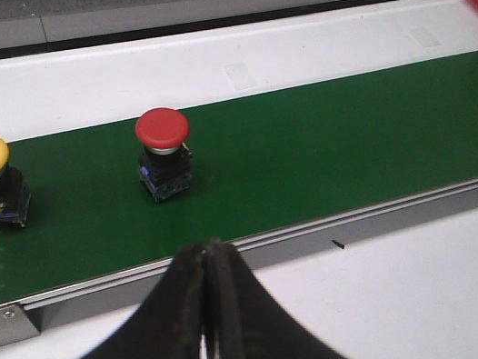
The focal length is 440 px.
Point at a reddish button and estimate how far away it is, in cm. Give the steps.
Location: (163, 127)
Edge pixels: (135, 128), (189, 128)
Apparent span = 189 − 135 = 54 px
Actual span ≈ 3.8 cm
Depth = focal length × actual span ÷ apparent span = 440 × 3.8 ÷ 54 = 31.0 cm
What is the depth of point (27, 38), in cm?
55.8
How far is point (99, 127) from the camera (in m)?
0.410
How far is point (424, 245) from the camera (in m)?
0.433
